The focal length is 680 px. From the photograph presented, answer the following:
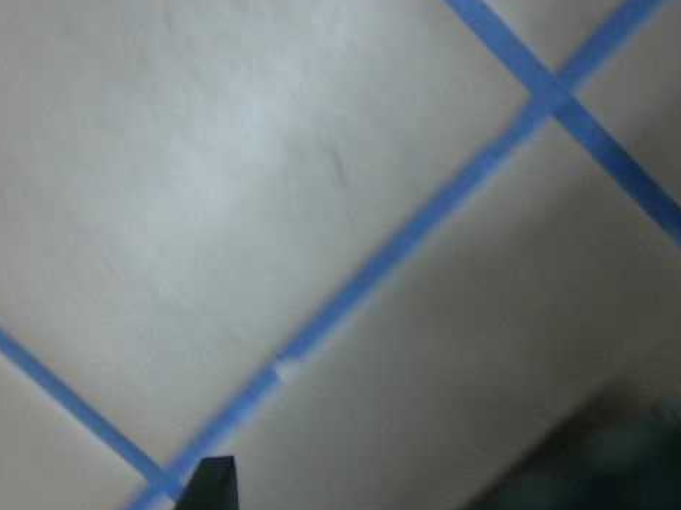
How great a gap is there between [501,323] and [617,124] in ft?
0.291

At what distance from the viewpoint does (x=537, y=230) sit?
10.16 inches

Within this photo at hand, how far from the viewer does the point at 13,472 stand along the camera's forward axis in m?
0.335

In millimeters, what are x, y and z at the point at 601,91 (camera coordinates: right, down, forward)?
(95, -60, 239)

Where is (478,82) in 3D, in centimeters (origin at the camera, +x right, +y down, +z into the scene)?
(5.1, -6.4, 24.6)

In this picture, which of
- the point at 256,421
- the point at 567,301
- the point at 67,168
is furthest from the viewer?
the point at 256,421

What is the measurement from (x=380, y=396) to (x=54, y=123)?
0.174 m

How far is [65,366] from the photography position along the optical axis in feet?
1.025

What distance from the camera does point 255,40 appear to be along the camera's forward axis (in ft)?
0.837

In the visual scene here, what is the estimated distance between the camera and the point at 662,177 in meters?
0.245

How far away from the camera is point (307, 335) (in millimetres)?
288

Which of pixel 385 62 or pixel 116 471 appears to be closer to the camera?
pixel 385 62

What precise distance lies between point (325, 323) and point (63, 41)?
0.152 m

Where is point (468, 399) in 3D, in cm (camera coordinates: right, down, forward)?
(5.3, 6.0, 28.2)

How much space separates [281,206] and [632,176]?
0.136 metres

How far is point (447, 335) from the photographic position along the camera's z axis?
27.6 centimetres

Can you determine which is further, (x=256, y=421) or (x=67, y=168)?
(x=256, y=421)

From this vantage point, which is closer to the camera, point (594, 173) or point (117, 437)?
point (594, 173)

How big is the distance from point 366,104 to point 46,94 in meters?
0.129

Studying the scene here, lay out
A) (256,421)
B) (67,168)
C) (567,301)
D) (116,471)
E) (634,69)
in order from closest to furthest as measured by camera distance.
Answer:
(634,69) < (567,301) < (67,168) < (256,421) < (116,471)

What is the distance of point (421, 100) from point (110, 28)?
12.3cm

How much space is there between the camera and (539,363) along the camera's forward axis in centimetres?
27.1

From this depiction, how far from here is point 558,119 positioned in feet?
0.804
